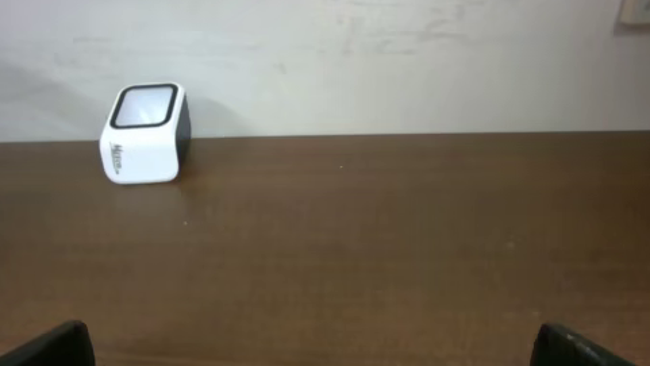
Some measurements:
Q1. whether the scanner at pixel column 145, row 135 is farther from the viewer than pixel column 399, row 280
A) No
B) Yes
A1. B

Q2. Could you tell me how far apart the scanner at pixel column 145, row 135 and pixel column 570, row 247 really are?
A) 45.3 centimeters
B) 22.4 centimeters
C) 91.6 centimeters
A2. A

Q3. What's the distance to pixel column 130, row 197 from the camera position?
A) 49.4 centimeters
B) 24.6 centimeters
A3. A

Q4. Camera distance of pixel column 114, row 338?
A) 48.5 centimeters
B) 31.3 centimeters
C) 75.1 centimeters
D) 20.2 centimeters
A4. B

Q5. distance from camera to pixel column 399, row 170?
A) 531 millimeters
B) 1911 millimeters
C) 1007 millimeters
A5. A

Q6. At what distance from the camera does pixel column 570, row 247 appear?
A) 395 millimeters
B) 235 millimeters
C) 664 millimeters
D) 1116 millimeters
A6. A

